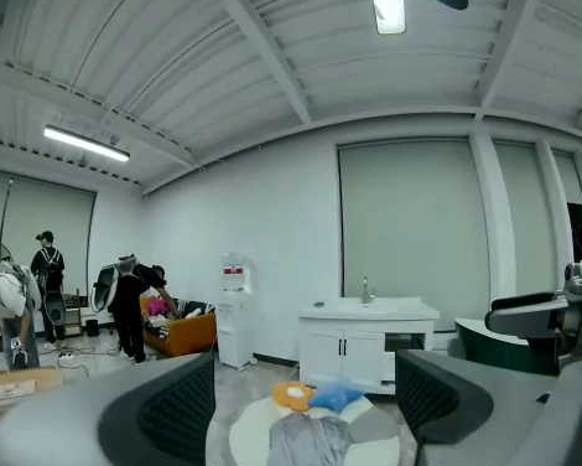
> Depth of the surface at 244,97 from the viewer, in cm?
173.1
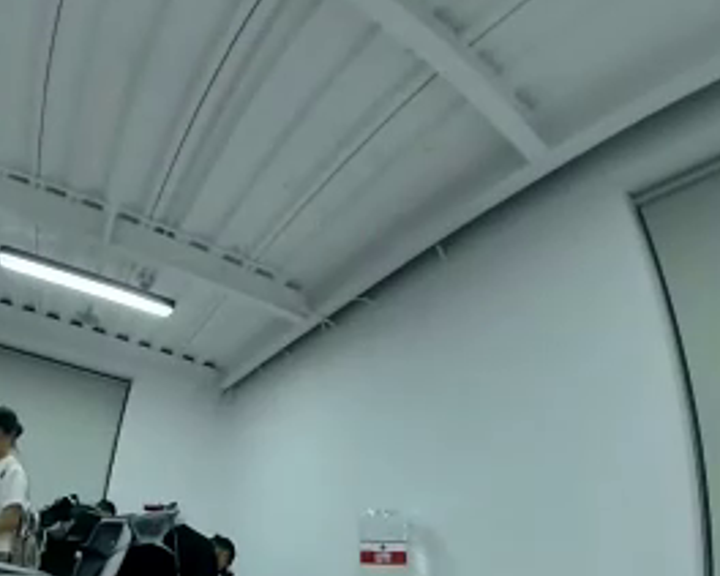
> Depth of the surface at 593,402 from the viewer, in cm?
126.6
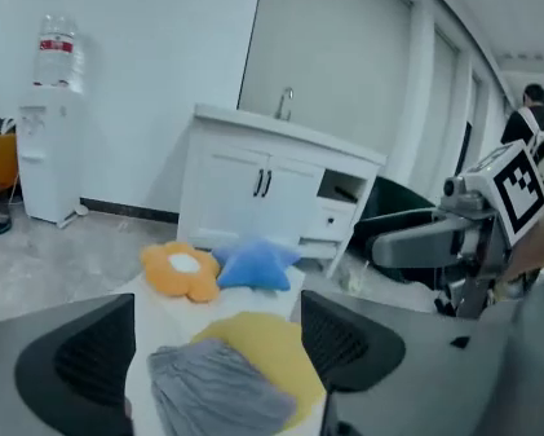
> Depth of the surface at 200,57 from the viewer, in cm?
87.0
